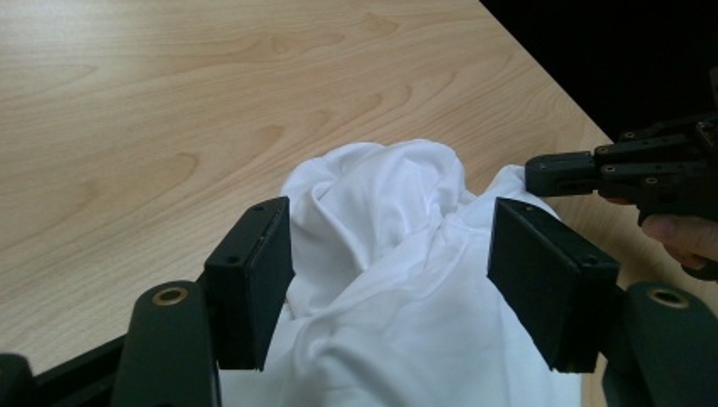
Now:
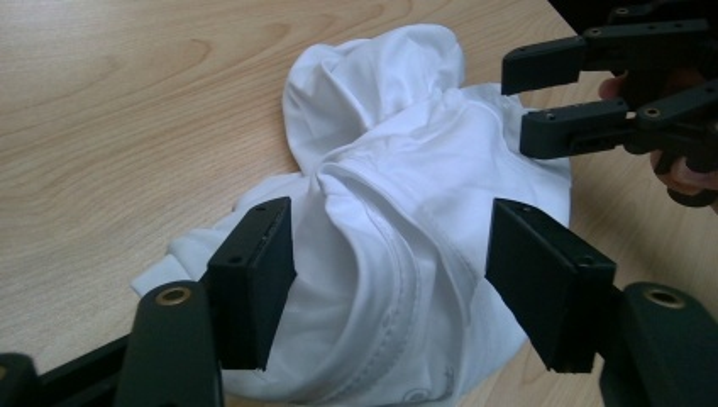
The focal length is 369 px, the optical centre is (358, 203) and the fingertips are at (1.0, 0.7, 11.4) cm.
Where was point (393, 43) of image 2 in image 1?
[389, 167]
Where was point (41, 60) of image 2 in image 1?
[15, 194]
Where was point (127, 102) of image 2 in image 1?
[104, 235]
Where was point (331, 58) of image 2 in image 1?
[323, 182]
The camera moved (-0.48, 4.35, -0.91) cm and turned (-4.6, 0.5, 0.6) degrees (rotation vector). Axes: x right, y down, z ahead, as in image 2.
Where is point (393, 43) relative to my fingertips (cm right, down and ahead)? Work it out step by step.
Match in image 1: (389, 167)
Lens distortion: small
With the camera's turn undone = (389, 167) rotated by (4.6, -0.5, -0.6) degrees = (386, 137)
Shift in y = 137 − 43 = 94 px
Pixels from centre = 137 − 203 = -66 px
Depth = (focal length × move down − pixels from centre × move ahead) / shift = (369 × 4.35 − (-66) × (-0.91)) / 94 = (1605.15 − 60.06) / 94 = 1545.09 / 94 = 16.4 cm
Right of the camera = (x − centre x) × depth / focal length = (393 − 358) × 16.4 / 369 = 1.6 cm
Down from the camera = (y − centre y) × depth / focal length = (43 − 203) × 16.4 / 369 = -7.1 cm
From the fingertips = (right, down, depth) − fingertips = (1.6, -7.1, 16.4) − (1.0, 0.7, 11.4) = (0.6, -7.8, 5.0) cm
Is that point where the fingertips would close? no
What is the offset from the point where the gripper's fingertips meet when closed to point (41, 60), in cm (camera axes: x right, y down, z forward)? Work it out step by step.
Match in image 1: (15, 194)
Lens distortion: small
With the camera's turn undone = (15, 194) rotated by (4.6, -0.5, -0.6) degrees = (7, 168)
Shift in y = 168 − 60 = 108 px
Pixels from centre = 168 − 203 = -35 px
Depth = (focal length × move down − pixels from centre × move ahead) / shift = (369 × 4.35 − (-35) × (-0.91)) / 108 = (1605.15 − 31.85) / 108 = 1573.3 / 108 = 14.6 cm
Right of the camera ≈ -12.7 cm
Down from the camera ≈ -5.7 cm
From the fingertips = (right, down, depth) − fingertips = (-12.7, -5.7, 14.6) − (1.0, 0.7, 11.4) = (-13.7, -6.4, 3.2) cm
Is that point where the fingertips would close? no
